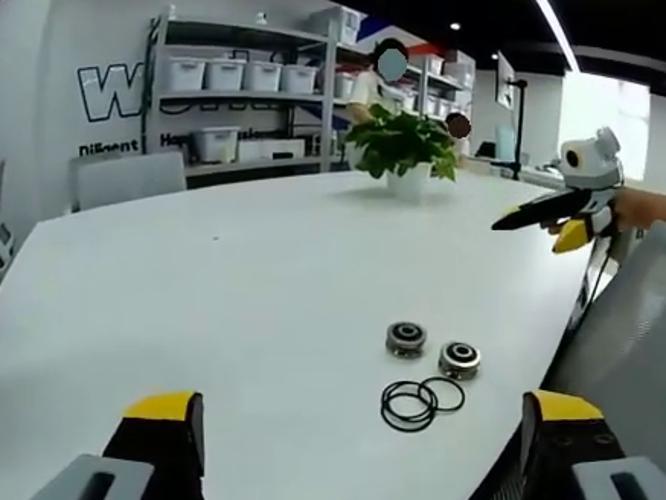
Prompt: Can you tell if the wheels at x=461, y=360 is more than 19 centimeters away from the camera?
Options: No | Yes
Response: Yes

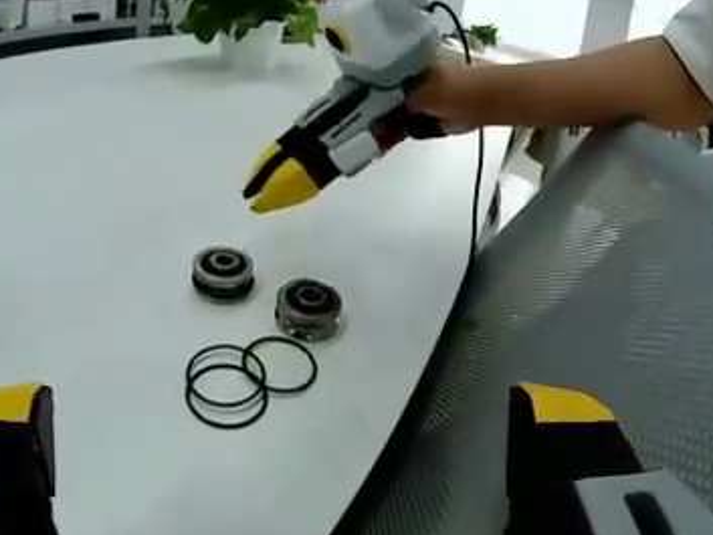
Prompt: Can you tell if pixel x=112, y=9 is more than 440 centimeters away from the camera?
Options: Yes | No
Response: No

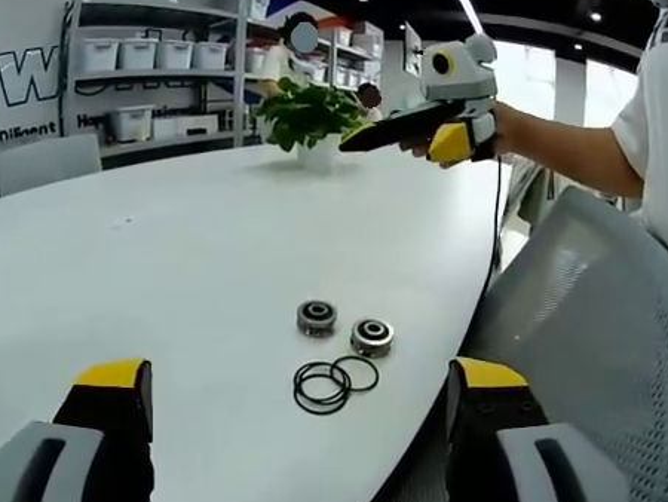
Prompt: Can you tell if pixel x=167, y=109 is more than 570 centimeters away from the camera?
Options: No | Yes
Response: No

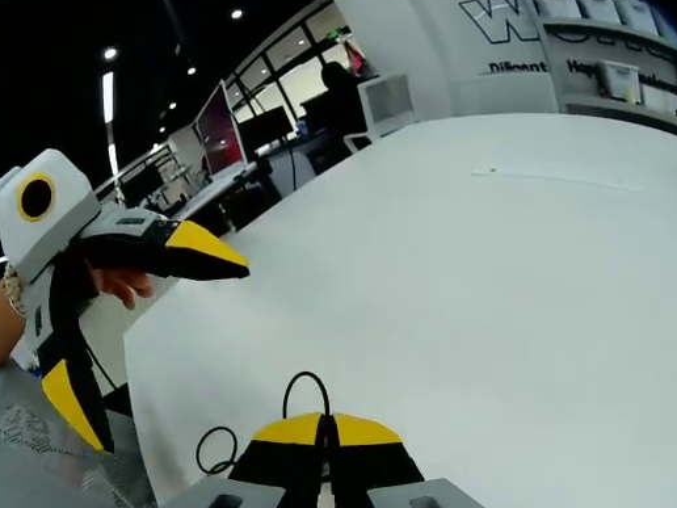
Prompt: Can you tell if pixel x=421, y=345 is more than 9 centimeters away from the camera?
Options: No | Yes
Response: Yes

